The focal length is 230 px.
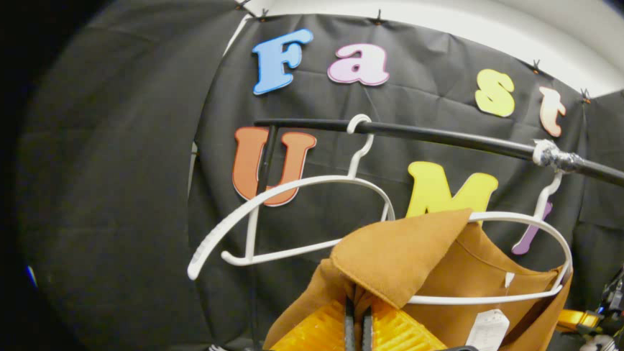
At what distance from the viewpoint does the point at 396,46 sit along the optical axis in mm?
692

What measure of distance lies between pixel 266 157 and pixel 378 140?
0.41 m

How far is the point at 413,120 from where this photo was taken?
664 mm

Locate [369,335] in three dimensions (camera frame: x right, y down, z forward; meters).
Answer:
(0.022, 0.082, 0.078)

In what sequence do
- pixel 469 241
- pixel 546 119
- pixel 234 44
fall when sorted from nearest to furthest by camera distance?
pixel 469 241 < pixel 546 119 < pixel 234 44

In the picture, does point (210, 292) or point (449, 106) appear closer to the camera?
point (449, 106)

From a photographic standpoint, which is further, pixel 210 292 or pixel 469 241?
pixel 210 292

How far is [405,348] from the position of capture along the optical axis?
0.211 ft

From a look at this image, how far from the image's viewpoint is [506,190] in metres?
0.56

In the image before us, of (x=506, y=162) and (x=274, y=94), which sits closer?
(x=506, y=162)

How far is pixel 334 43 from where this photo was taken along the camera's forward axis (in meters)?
0.74

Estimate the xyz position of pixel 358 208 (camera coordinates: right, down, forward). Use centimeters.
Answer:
(13.7, 11.1, 66.8)

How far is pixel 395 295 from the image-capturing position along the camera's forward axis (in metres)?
0.10

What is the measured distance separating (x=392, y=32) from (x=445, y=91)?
349 mm

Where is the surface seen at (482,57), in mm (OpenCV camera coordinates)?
(612, -554, 598)

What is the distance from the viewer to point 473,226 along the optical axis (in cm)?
14.3

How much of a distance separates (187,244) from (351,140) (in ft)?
2.49

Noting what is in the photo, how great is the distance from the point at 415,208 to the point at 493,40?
97.7 centimetres

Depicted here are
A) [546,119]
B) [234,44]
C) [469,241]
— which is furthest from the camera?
[234,44]

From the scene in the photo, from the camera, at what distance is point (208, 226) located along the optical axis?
820mm

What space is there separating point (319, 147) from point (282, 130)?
14.8 centimetres

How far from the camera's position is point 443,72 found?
0.65m

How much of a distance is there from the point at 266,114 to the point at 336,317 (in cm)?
78.6
